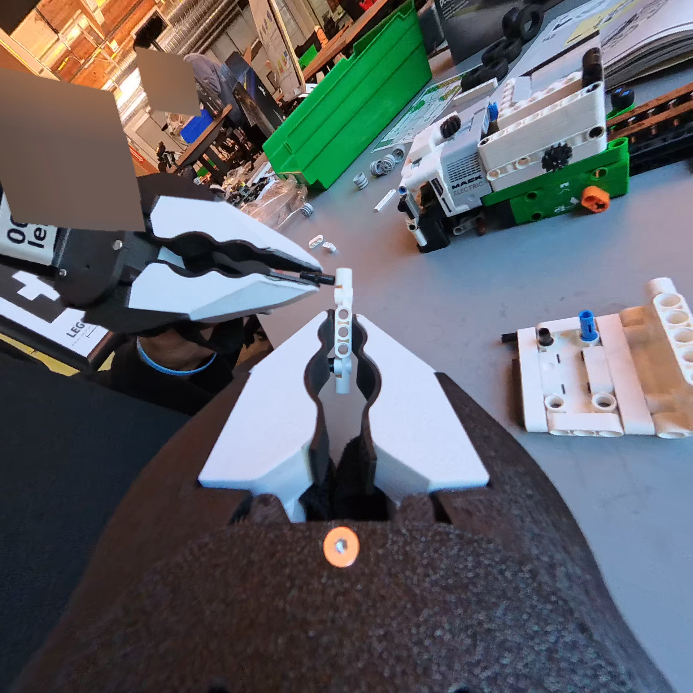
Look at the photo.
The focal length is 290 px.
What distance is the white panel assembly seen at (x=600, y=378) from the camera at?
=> Roughly 122 millimeters
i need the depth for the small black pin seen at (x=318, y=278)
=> Roughly 136 millimeters
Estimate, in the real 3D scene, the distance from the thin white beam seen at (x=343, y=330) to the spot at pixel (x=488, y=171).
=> Roughly 145 millimeters
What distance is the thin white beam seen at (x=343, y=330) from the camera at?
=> Roughly 128 millimeters
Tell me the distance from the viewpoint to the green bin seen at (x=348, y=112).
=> Roughly 470 millimeters
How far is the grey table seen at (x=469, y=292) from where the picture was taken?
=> Roughly 199 millimeters
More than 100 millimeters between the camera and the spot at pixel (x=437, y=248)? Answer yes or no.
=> Yes
